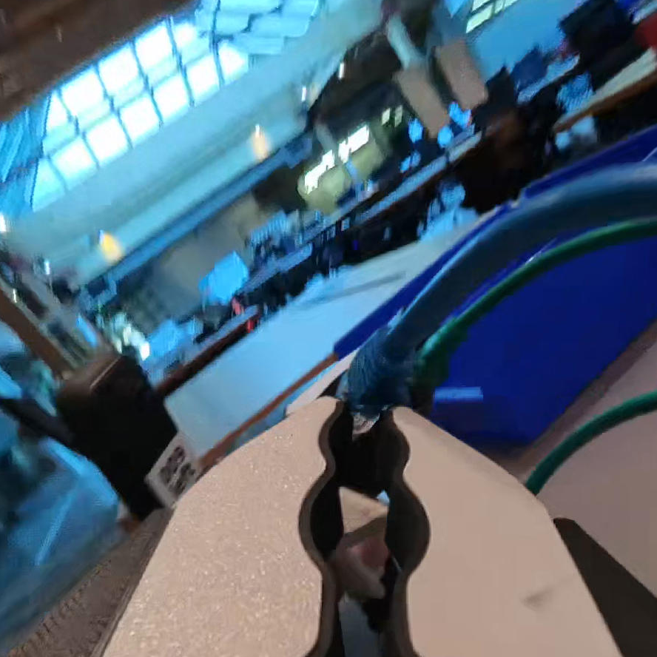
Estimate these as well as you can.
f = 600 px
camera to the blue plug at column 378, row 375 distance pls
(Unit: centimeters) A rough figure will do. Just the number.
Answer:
12
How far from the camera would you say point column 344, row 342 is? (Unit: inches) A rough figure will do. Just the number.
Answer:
22
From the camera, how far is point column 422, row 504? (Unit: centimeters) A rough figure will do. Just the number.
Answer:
9
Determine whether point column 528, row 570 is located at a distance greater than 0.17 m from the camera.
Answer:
No
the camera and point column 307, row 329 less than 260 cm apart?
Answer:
Yes
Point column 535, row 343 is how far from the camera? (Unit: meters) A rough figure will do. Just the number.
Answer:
0.39
